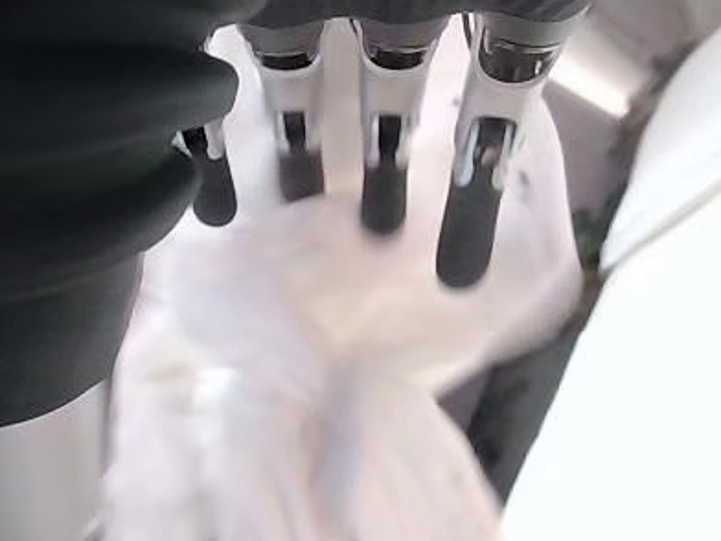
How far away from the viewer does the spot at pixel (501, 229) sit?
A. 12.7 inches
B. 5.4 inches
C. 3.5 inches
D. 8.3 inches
B
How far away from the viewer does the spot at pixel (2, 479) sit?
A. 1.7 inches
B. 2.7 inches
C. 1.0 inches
B
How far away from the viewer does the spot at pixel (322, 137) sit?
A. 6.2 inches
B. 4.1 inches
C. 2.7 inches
A
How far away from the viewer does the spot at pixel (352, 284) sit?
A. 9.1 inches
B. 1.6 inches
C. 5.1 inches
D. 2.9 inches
C
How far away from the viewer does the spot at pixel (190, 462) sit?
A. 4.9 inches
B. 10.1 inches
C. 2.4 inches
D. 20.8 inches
A
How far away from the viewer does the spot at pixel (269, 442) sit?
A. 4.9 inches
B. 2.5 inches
A
